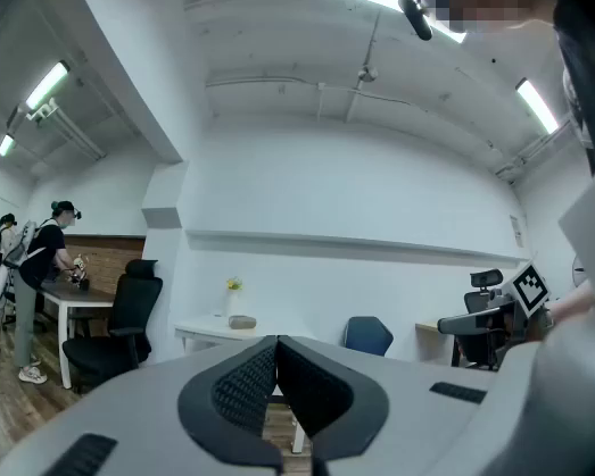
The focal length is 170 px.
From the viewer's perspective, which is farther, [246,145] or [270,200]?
[246,145]

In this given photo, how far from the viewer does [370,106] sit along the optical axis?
1.894 meters

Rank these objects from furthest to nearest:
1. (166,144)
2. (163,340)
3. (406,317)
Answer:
(406,317) → (166,144) → (163,340)

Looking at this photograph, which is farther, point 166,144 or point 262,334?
point 166,144

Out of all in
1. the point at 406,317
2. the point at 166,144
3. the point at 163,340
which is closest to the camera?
the point at 163,340

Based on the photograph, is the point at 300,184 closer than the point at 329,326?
No

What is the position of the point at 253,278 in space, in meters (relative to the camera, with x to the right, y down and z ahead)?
(-0.394, 0.368, 1.469)

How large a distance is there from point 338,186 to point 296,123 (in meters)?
1.054

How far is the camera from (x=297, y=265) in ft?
5.102

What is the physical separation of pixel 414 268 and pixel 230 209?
6.485ft

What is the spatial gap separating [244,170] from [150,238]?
3.751ft

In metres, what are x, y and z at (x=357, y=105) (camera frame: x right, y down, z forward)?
(0.811, -1.708, 1.898)

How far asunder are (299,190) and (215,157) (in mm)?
1010

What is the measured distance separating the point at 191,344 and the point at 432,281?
255.3 centimetres

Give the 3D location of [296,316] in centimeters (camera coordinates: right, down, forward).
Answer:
(0.1, 68.2, 140.6)

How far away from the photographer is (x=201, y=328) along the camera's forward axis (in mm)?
779

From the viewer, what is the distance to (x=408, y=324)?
4.885 feet

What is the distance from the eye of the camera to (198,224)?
1406 mm

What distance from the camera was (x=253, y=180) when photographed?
1607 millimetres

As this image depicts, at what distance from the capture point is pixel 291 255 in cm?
157.9

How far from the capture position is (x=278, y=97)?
71.00 inches

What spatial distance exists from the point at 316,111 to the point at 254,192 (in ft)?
4.846

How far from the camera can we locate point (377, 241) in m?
1.576
